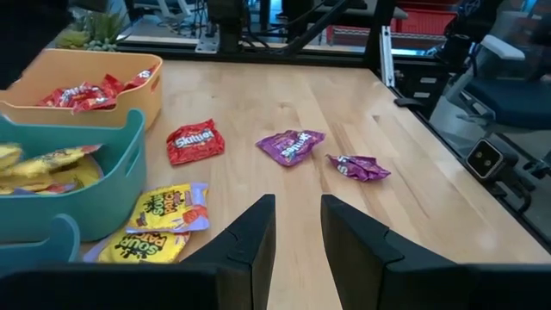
Quick one: is the purple packet seen at 287,146 under 5 centimeters wide? True or false?
Answer:
false
What's the depth of the orange bin seen at 62,68 in this frame? (Unit: centimeters)
Answer:
44.9 centimeters
At what distance from the camera does the purple packet seen at 287,146 appear? (Unit: centimeters)
Answer:
40.5 centimeters
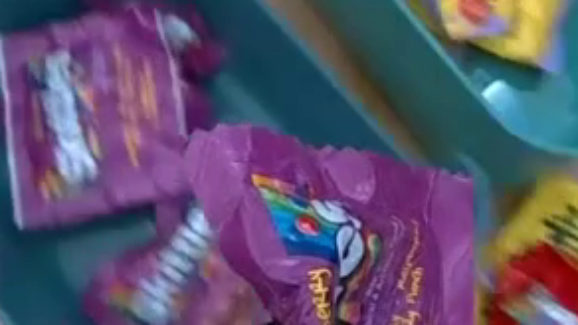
What's the depth of the purple packet seen at 90,78 in this frame? (Unit: centimeters)
Answer:
26.1 centimeters
At what distance from the camera does the red packet seen at 565,308 appear? (Unit: centimeters)
Answer:
24.0 centimeters
